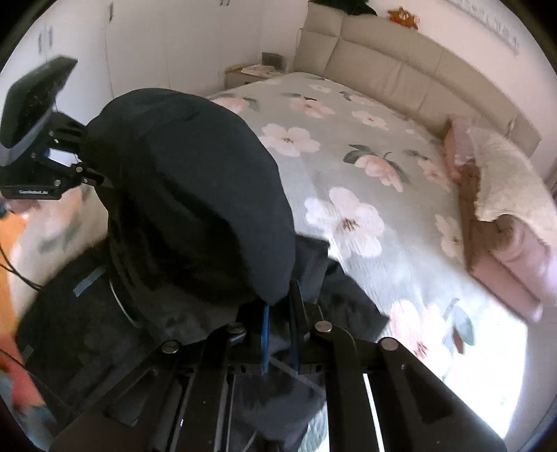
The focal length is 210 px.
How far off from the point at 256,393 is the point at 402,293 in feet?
1.126

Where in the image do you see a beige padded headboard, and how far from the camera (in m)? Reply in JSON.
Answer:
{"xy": [400, 70], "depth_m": 0.872}

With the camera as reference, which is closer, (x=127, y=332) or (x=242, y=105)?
(x=127, y=332)

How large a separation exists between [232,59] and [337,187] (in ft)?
5.347

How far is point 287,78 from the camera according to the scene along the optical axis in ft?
3.454

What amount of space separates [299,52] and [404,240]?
1476 millimetres

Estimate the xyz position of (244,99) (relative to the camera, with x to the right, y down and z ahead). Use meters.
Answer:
(-0.138, -0.556, 0.768)

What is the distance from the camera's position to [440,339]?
1.063 ft

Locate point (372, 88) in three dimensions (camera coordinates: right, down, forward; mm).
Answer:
(608, -917, 1045)

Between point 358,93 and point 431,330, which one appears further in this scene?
point 358,93

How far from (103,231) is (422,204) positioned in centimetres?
85.2

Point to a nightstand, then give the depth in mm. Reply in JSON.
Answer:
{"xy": [236, 79], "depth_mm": 1352}

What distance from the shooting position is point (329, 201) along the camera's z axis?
49.6 centimetres

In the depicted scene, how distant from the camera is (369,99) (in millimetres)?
1073

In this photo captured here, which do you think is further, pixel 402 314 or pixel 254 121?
pixel 254 121

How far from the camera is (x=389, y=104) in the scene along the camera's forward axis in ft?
3.432

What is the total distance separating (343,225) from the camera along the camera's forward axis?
0.461 metres

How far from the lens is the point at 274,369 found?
0.247 m

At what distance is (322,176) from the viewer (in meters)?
0.545
